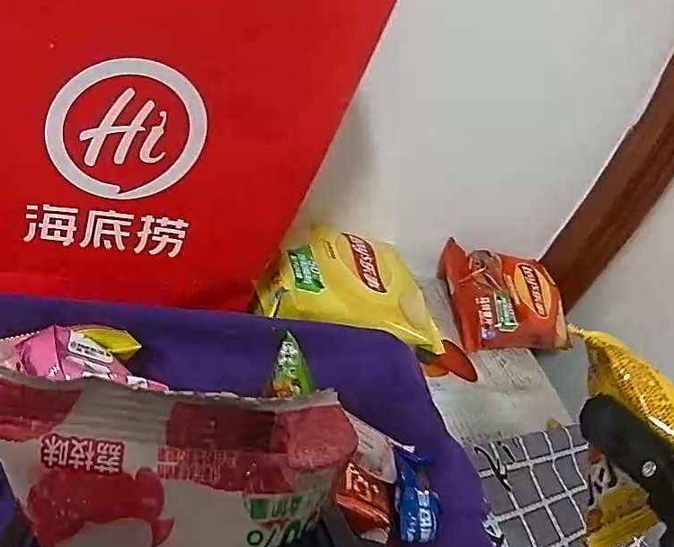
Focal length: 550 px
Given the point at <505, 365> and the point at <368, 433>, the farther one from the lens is the point at <505, 365>.
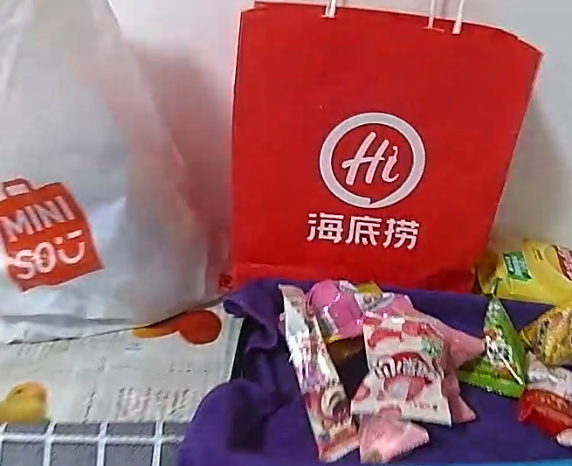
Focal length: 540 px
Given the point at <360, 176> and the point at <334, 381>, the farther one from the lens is the point at <360, 176>.
